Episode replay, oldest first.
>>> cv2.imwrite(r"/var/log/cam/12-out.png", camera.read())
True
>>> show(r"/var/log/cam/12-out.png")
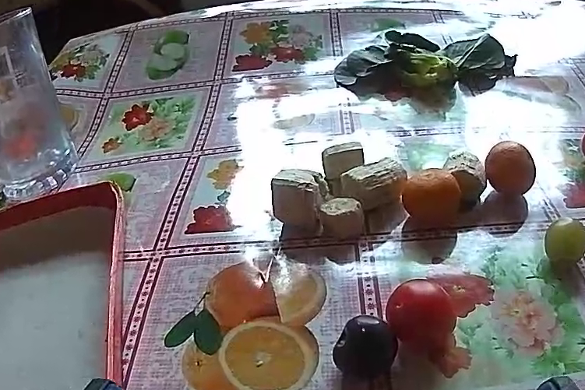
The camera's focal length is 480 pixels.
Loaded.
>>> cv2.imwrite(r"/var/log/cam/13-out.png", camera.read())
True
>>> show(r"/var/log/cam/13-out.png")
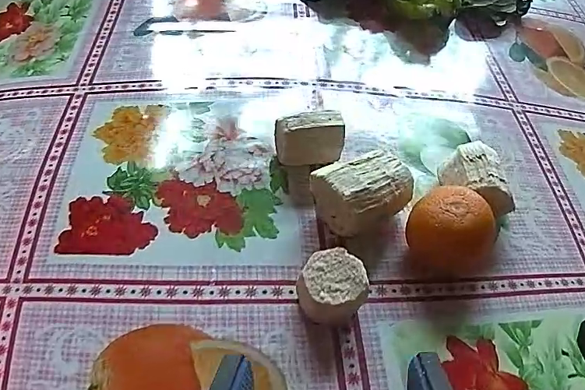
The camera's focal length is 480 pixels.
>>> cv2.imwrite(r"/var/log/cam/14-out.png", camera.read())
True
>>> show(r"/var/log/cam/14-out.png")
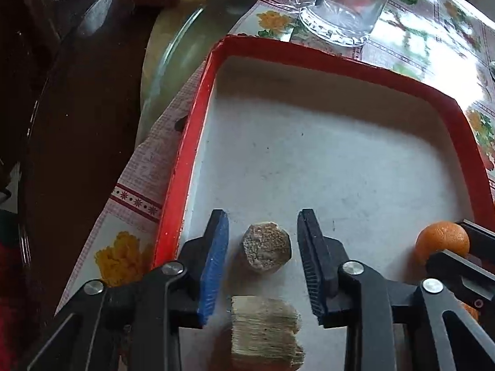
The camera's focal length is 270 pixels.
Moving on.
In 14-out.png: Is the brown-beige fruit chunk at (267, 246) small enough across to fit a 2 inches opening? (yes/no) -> yes
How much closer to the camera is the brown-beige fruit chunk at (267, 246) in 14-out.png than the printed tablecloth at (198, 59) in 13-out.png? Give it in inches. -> 5.2 inches
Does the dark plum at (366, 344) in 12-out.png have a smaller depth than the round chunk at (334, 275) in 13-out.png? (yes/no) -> no
